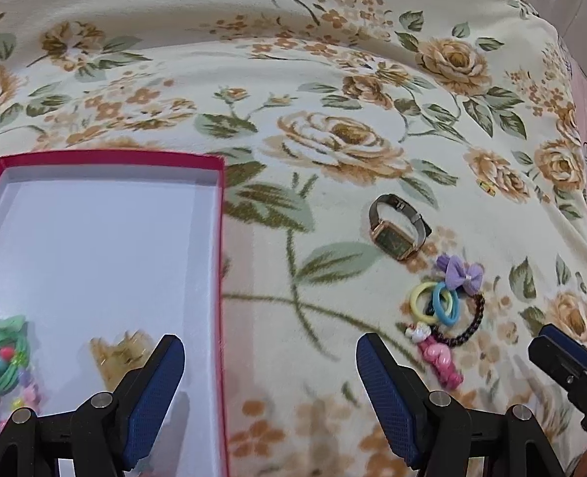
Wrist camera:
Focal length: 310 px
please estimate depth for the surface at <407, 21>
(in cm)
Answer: 44.1 centimeters
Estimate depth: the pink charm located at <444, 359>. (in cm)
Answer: 18.7 centimeters
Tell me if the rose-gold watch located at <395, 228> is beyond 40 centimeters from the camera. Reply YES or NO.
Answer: NO
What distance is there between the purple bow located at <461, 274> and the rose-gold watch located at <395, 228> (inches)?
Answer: 2.8 inches
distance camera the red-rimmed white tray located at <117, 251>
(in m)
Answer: 0.189 meters
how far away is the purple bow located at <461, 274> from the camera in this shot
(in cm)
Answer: 22.9 centimeters
